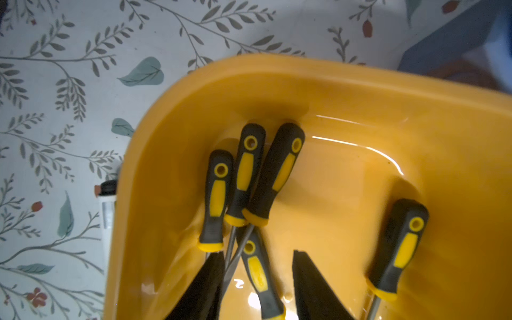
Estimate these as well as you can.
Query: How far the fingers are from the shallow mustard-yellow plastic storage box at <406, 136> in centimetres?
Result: 10.6 cm
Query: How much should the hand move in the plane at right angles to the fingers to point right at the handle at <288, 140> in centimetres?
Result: right 1.9 cm and up 5.1 cm
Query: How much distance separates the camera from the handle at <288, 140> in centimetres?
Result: 10.3 cm
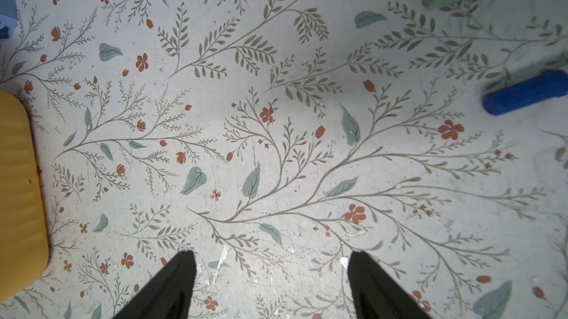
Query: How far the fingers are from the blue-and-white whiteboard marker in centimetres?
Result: 18.1 cm
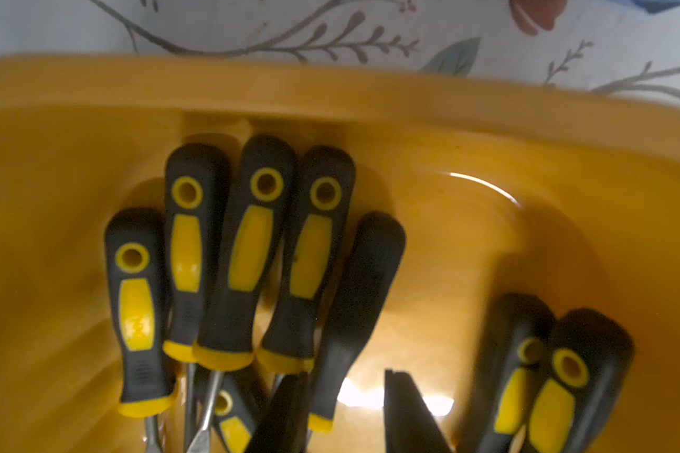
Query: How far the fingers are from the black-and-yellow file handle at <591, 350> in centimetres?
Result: 6.4 cm
